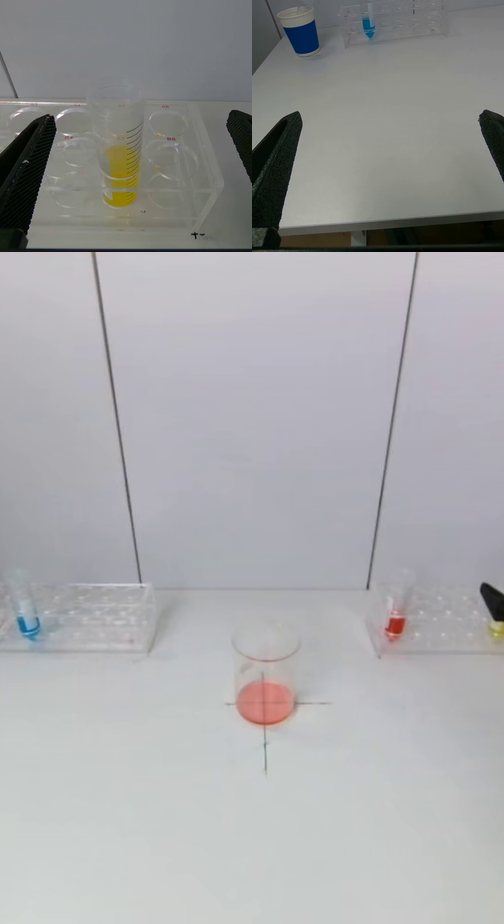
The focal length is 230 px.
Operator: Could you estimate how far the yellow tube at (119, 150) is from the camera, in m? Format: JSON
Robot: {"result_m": 0.126}
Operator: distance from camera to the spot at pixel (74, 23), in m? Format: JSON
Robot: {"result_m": 0.243}
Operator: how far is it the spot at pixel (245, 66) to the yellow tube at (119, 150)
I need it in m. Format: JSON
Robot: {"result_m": 0.231}
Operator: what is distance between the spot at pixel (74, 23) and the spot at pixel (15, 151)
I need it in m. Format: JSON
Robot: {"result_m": 0.192}
